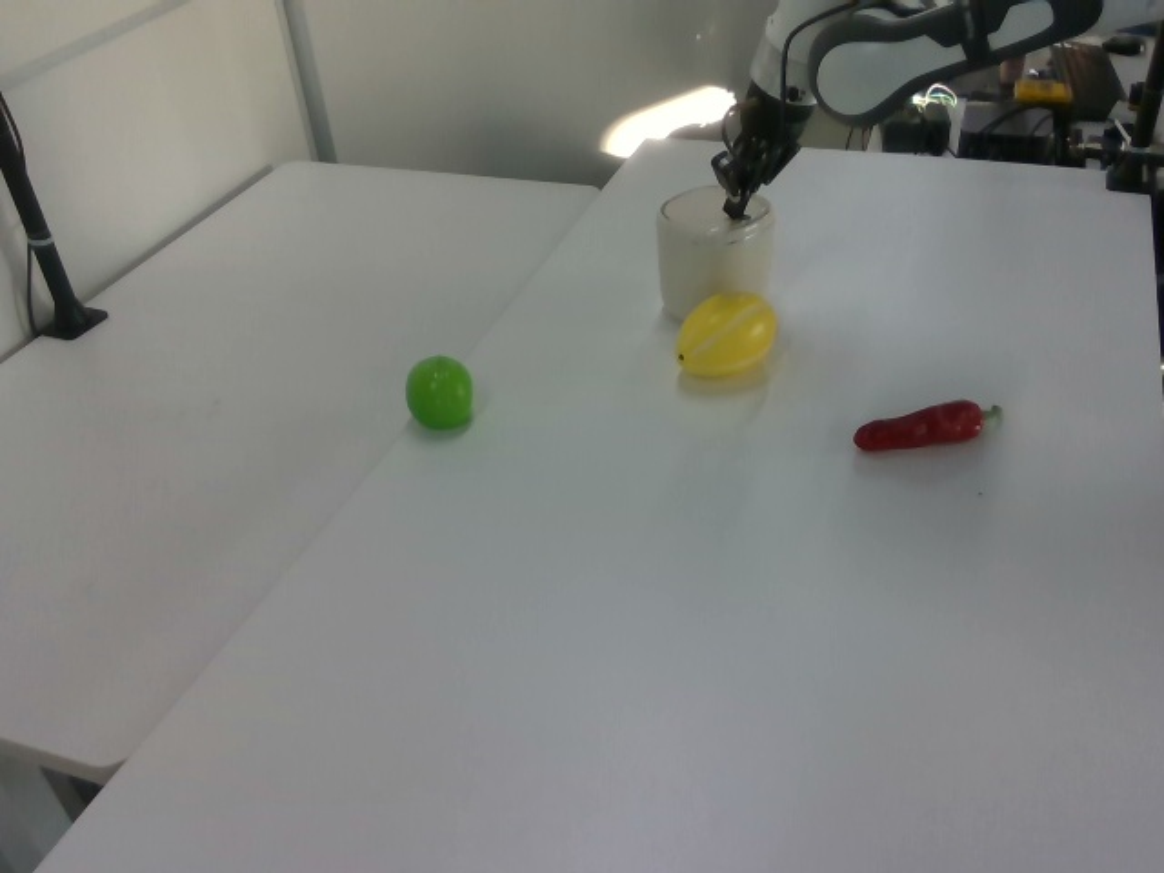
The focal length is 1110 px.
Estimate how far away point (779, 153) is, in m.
1.256
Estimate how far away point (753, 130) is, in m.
1.207
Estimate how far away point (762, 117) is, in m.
1.191
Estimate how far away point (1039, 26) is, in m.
0.926
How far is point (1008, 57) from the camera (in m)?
0.952
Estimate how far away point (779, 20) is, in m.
1.124
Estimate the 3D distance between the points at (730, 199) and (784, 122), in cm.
13.7
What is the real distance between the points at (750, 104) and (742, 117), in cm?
2.0
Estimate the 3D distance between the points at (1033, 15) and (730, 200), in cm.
44.0
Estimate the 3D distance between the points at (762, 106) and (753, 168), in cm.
8.4
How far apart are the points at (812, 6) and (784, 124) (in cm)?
13.8
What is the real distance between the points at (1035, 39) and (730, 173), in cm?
37.1
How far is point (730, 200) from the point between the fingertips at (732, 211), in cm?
2.6
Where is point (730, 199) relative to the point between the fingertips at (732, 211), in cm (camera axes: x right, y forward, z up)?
-0.6, -2.6, 1.0
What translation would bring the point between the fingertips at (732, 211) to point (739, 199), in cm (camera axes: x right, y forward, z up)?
0.5, -2.8, 0.9
